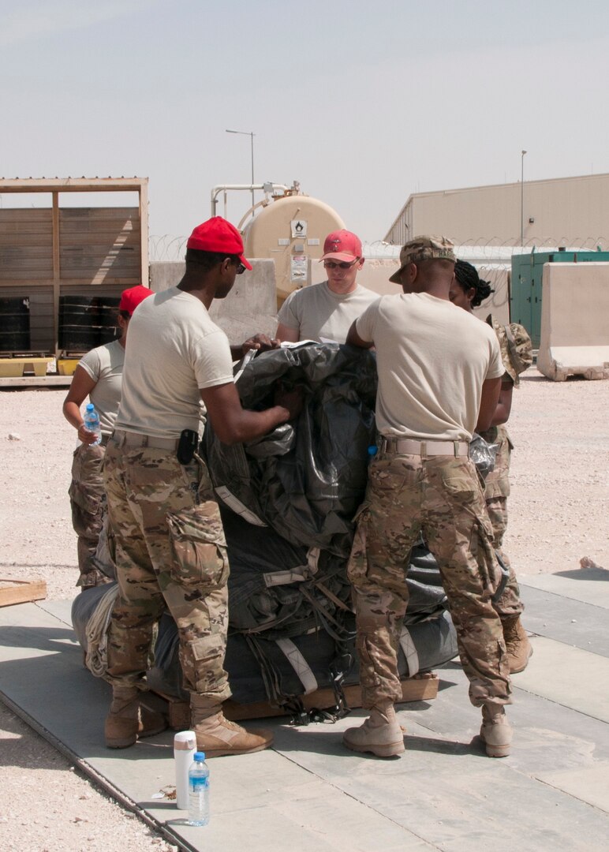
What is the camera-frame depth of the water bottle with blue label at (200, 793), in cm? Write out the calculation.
Edge pixels: (199, 751), (198, 826)
Real size parallel to the image plane ≈ 24.7 cm
Size in pixels = √((199 − 198)² + (826 − 751)²) = 75 px
Focal length ≈ 1100 px
Distance from the camera = focal length × real size / size in pixels = 1100 × 24.7 / 75 = 362.3 cm
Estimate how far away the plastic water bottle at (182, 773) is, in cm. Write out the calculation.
Edge pixels: (185, 730), (185, 811)
Real size parallel to the image plane ≈ 27.0 cm
Size in pixels = 811 − 730 = 81 px
Distance from the camera = focal length × real size / size in pixels = 1100 × 27.0 / 81 = 366.7 cm
